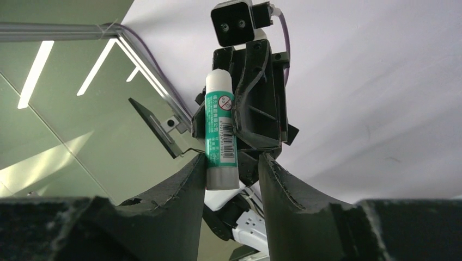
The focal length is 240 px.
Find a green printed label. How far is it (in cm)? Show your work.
Location: (220, 138)
Edges: (219, 91), (221, 166)
Size in the image = √((221 - 219)² + (166 - 91)²) = 75 px
Real size ≈ 4.7 cm
Depth = focal length × real size / size in the image = 240 × 4.7 / 75 = 15.0 cm
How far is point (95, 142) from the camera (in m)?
1.293
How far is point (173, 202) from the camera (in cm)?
7.5
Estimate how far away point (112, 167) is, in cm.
131.2
